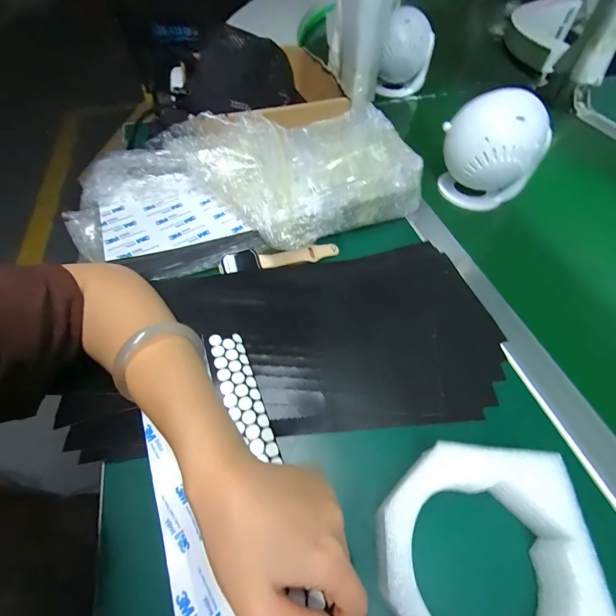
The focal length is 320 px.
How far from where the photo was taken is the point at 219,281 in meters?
0.326

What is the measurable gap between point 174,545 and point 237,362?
0.126 meters

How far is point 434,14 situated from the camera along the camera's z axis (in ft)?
4.400

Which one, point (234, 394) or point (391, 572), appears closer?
point (391, 572)

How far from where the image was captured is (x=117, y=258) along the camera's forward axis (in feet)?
0.982

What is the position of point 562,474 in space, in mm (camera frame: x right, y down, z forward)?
(162, 106, 204)

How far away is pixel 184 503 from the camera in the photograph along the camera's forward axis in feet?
0.726

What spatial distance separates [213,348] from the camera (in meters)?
0.261

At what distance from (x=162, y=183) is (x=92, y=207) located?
0.246 feet

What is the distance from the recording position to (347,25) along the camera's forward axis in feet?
1.450

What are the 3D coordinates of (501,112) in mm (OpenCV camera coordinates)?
(209, -211, 346)

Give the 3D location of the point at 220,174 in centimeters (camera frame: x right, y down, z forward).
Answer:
(-9.3, -14.3, 34.2)

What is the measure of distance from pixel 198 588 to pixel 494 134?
48.0 centimetres

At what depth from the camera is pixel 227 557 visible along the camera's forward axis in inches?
6.04

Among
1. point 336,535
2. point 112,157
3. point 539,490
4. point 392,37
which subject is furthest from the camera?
point 392,37

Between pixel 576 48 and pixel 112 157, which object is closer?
pixel 112 157

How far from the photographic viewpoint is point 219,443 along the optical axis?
0.188 meters

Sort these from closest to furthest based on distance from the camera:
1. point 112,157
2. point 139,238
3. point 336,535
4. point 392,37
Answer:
point 336,535
point 139,238
point 112,157
point 392,37

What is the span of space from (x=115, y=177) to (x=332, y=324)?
0.931 ft

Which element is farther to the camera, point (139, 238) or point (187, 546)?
point (139, 238)

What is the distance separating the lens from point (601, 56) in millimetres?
551

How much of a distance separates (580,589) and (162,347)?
281 mm

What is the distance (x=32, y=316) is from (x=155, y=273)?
13.2cm
